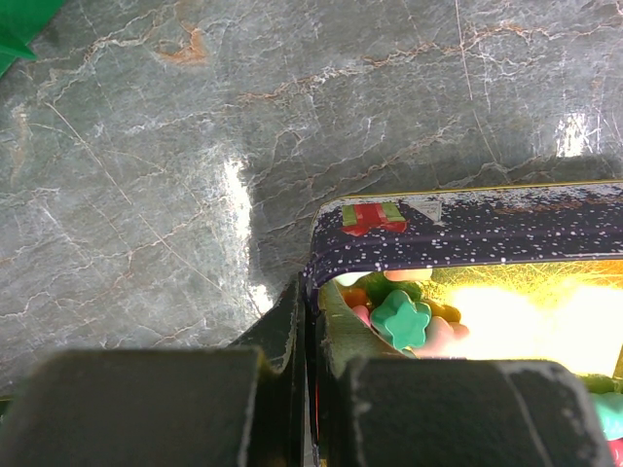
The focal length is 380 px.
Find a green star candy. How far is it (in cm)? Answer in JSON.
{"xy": [401, 320], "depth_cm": 15.8}
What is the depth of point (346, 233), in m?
0.116
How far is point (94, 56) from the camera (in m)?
0.142
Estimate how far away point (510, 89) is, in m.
0.155
